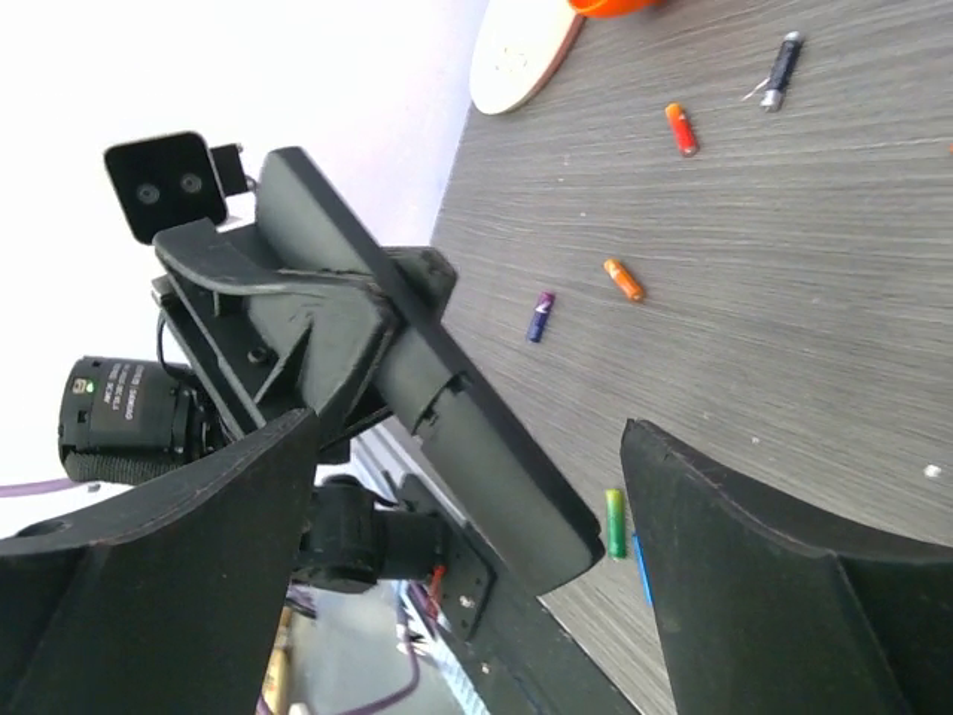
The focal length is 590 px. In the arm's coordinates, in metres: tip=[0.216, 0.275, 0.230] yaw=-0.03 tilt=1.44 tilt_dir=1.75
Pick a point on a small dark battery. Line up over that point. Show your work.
Small dark battery: at (544, 306)
Going straight down, the gripper lands at: (499, 433)
Offset right in the picture ≈ -0.203 m, after correcting for the viewing angle (in raw pixels, the point is right of the landing spot)
Offset up in the picture ≈ 0.199 m
Picture right, in the arm's axes = (cos(yaw), sin(yaw)) = (cos(-0.03), sin(-0.03)) = (1.000, -0.030)
Picture up, in the arm's axes = (-sin(yaw), cos(yaw)) = (0.030, 1.000)
Move = offset right × picture right + offset up × picture up = -0.203 × (1.000, -0.030) + 0.199 × (0.030, 1.000) = (-0.197, 0.205) m
New position = tip + move = (0.216, 0.275) + (-0.197, 0.205) = (0.019, 0.480) m
Length of the move = √((-0.197)² + 0.205²) = 0.284 m
Lined up already (within 0.02 m)? 0.284 ≥ 0.02, so no
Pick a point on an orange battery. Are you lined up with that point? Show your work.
Orange battery: at (614, 267)
Going straight down, the gripper lands at: (499, 433)
Offset right in the picture ≈ -0.120 m, after correcting for the viewing angle (in raw pixels, the point is right of the landing spot)
Offset up in the picture ≈ 0.189 m
Picture right, in the arm's axes = (cos(yaw), sin(yaw)) = (cos(-0.03), sin(-0.03)) = (1.000, -0.030)
Picture up, in the arm's axes = (-sin(yaw), cos(yaw)) = (0.030, 1.000)
Move = offset right × picture right + offset up × picture up = -0.120 × (1.000, -0.030) + 0.189 × (0.030, 1.000) = (-0.114, 0.193) m
New position = tip + move = (0.216, 0.275) + (-0.114, 0.193) = (0.102, 0.468) m
Length of the move = √((-0.114)² + 0.193²) = 0.224 m
Lined up (within 0.02 m)? 0.224 ≥ 0.02, so no
